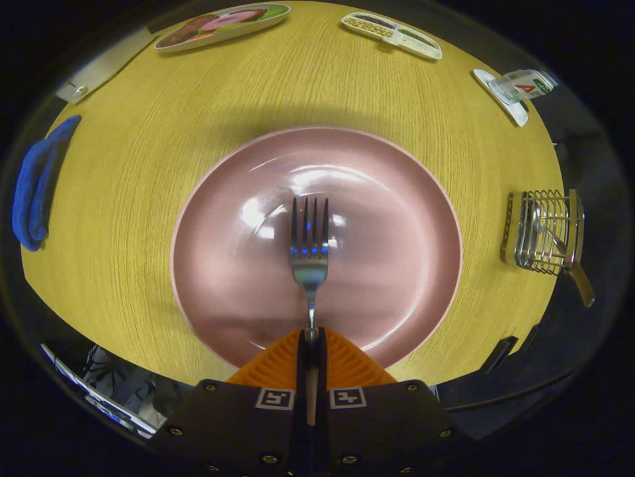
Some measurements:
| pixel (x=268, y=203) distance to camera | 14 cm. |
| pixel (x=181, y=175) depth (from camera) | 14 cm. |
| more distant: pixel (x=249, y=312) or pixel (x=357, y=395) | Pixel (x=249, y=312). |
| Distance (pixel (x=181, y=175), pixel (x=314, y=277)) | 14 cm. |
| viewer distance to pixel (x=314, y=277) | 14 cm. |
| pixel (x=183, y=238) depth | 12 cm. |
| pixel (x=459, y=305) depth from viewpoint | 19 cm. |
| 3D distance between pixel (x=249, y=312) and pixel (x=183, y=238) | 8 cm. |
